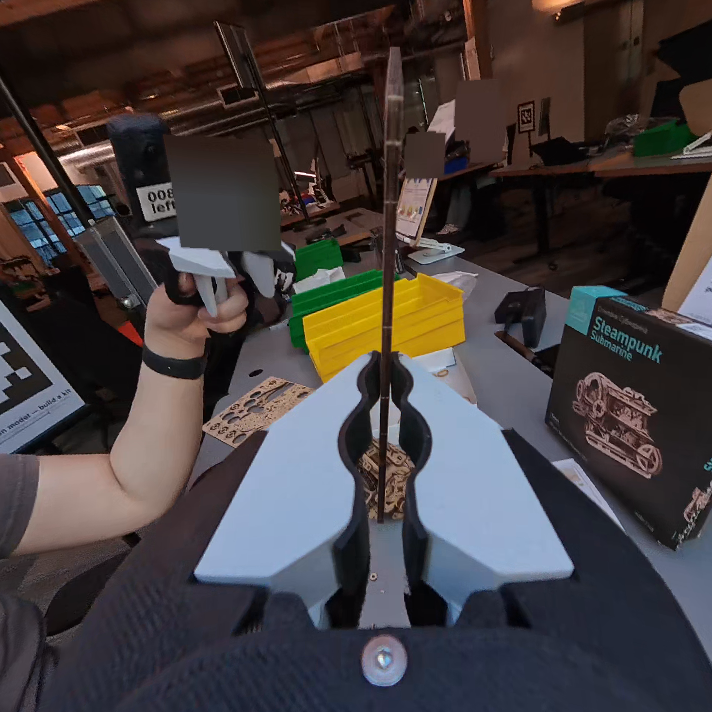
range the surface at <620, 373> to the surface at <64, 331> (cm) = 145.0
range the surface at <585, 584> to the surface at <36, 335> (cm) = 106.5
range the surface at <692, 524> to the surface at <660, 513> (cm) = 2.1
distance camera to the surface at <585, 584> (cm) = 5.6
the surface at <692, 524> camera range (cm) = 27.3
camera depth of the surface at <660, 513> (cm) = 28.8
